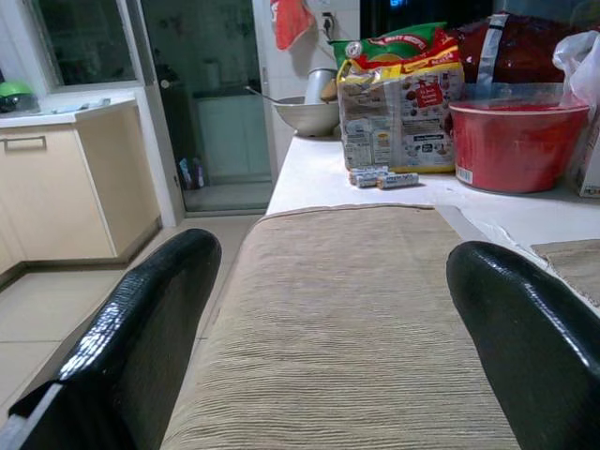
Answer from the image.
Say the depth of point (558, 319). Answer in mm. Close to 63 millimetres.
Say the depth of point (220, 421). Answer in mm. Close to 156 millimetres.
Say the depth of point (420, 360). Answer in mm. Close to 179 millimetres.
